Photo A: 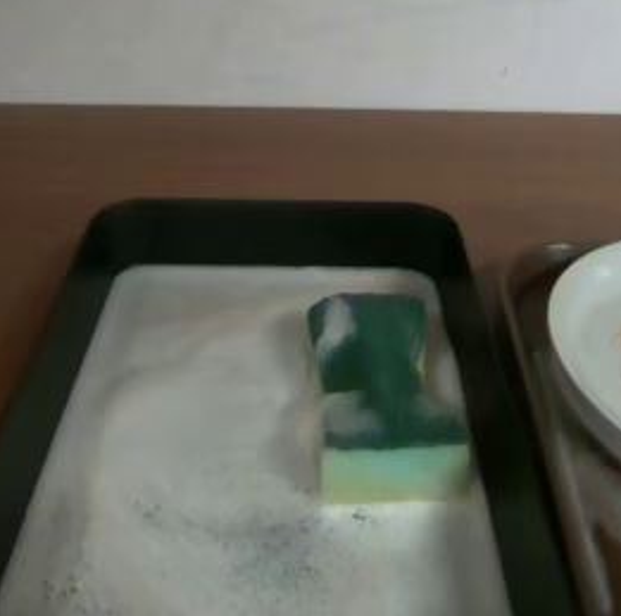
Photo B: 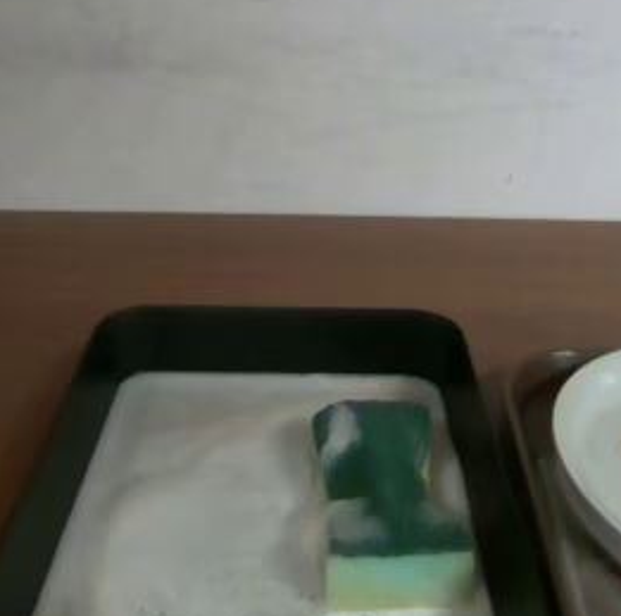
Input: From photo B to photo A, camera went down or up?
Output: down
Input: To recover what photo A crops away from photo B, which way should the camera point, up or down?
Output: up
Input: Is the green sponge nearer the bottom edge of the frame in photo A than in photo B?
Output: no
